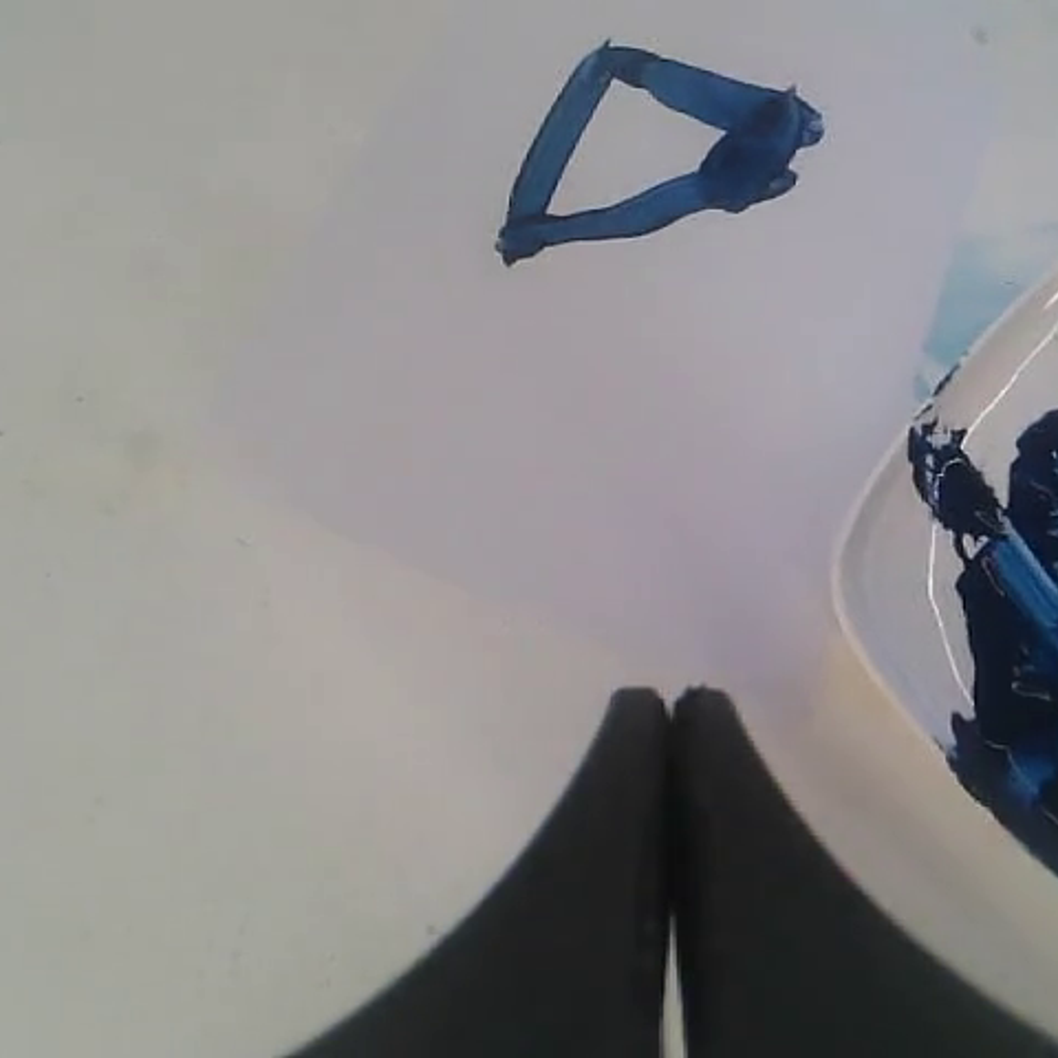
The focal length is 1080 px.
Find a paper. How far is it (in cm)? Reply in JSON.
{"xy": [622, 439], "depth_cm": 36.2}
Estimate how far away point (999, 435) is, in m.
0.387
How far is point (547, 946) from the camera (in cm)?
7.0
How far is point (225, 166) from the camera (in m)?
0.362
